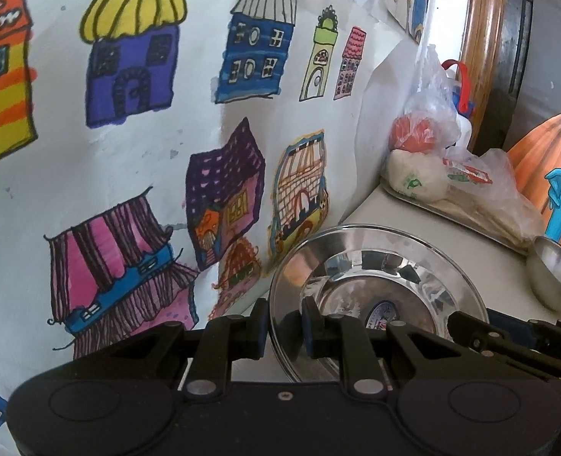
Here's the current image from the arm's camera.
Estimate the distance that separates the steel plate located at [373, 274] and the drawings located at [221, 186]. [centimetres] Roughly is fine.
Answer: Straight line: 14 cm.
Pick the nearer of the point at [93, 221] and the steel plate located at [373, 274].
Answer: The point at [93, 221], it seems.
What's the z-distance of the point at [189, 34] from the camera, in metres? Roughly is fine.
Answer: Close to 0.08 m.
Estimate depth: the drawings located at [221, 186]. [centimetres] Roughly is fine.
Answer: Estimated at 13 cm.
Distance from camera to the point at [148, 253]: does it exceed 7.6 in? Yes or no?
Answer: no
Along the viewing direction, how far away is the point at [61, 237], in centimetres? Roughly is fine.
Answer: The point at [61, 237] sits about 7 cm away.
